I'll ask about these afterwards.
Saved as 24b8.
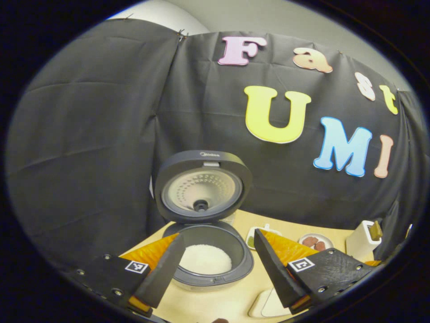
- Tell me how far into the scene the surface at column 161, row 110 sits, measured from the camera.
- The depth is 81.7 centimetres.
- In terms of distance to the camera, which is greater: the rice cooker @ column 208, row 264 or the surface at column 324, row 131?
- The farther one is the surface at column 324, row 131.
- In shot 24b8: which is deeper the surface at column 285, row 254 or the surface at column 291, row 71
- Farther: the surface at column 291, row 71
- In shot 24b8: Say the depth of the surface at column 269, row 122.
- I'd estimate 64.7 centimetres.
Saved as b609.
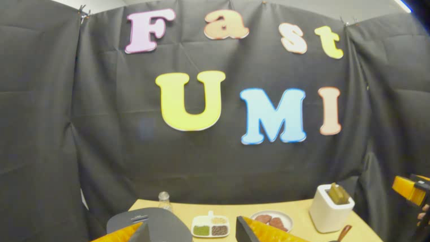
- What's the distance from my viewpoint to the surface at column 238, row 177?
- The surface at column 238, row 177 sits about 90.3 centimetres away.
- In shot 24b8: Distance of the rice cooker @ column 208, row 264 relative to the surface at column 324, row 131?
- roughly 81.9 centimetres
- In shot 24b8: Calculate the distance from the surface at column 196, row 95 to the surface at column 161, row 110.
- 25.0 centimetres
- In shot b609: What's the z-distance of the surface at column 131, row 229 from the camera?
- That's 10.4 centimetres.
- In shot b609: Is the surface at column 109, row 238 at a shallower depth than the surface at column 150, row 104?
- Yes
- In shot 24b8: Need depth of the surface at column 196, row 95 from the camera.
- About 75.0 centimetres.
